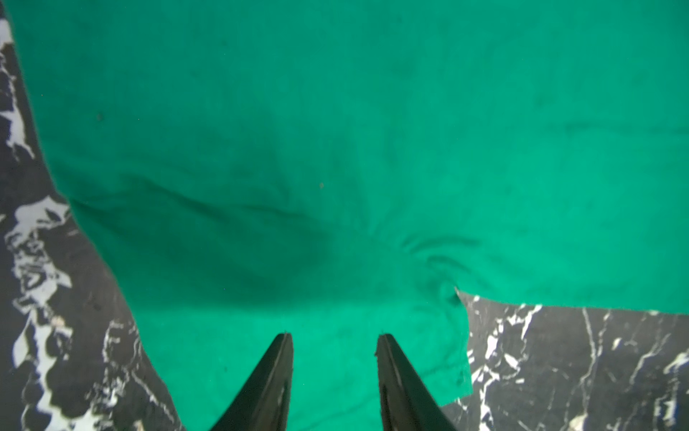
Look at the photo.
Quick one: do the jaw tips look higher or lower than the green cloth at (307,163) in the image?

Lower

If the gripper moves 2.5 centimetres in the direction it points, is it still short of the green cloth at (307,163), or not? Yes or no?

Yes

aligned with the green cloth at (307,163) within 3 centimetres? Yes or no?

No

